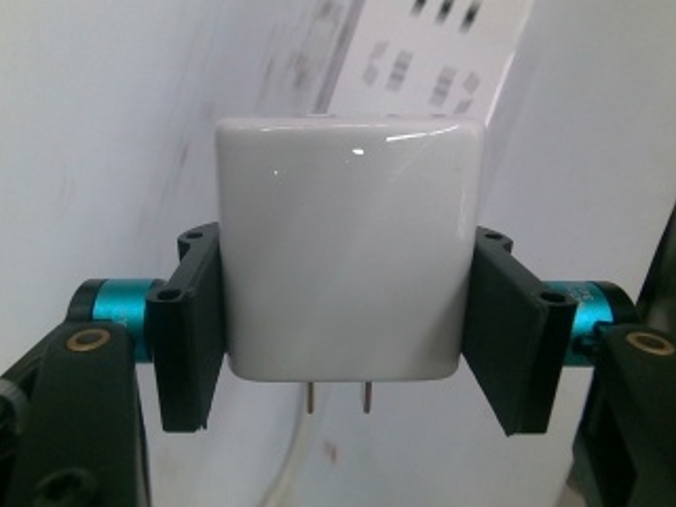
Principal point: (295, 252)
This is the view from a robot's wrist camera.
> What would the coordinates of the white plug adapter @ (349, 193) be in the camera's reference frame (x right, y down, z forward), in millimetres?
(10, -11, 88)
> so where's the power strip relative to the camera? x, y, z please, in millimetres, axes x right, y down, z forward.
(80, -118, 262)
